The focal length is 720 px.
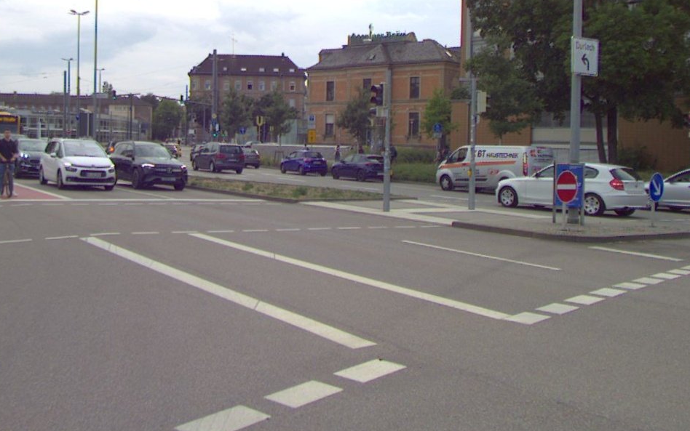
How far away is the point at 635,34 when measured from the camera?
1277 inches

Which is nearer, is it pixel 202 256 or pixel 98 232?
pixel 202 256

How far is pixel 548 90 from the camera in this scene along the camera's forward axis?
128 ft

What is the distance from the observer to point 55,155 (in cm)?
2273

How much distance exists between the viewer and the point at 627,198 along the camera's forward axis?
66.8ft

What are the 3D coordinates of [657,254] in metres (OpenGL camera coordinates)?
(4.79, -0.53, -12.39)

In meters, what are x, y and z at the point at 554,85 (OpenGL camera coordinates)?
(10.08, 6.25, -37.26)

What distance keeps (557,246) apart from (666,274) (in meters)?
2.47

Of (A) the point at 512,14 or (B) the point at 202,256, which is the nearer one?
(B) the point at 202,256

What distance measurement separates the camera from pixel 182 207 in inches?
658

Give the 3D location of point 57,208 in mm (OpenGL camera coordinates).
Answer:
(-6125, 96, -14694)

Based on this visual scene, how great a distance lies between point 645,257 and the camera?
38.9 feet

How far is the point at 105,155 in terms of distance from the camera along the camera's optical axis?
2286 centimetres

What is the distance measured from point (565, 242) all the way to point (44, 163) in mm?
18011

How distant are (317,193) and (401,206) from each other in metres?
3.63

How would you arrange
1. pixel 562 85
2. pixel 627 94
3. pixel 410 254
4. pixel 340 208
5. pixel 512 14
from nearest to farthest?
pixel 410 254, pixel 340 208, pixel 627 94, pixel 512 14, pixel 562 85

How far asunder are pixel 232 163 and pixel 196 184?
547 inches

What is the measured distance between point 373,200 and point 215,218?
24.5ft

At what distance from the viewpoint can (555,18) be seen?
3531 centimetres

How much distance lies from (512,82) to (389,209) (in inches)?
652

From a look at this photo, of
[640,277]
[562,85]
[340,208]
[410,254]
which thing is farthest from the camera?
[562,85]

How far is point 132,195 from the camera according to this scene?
64.8ft
